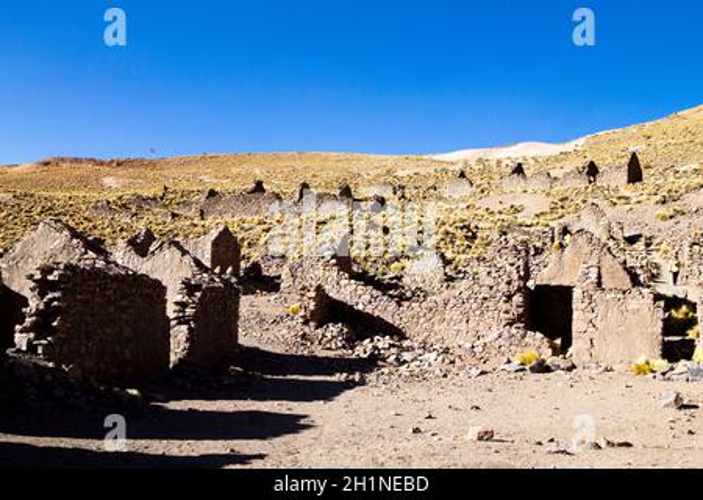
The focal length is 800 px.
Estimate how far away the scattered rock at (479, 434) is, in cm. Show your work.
Edges: (467, 433), (494, 433)
Actual span ~ 29.2 cm
Apparent span = 494 - 467 = 27 px
Distance = focal length * actual span / apparent span = 800 * 29.2 / 27 = 865.2 cm
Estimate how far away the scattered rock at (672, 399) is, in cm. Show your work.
Edges: (658, 400), (684, 400)
Actual span ~ 34.8 cm
Apparent span = 684 - 658 = 26 px
Distance = focal length * actual span / apparent span = 800 * 34.8 / 26 = 1070.8 cm
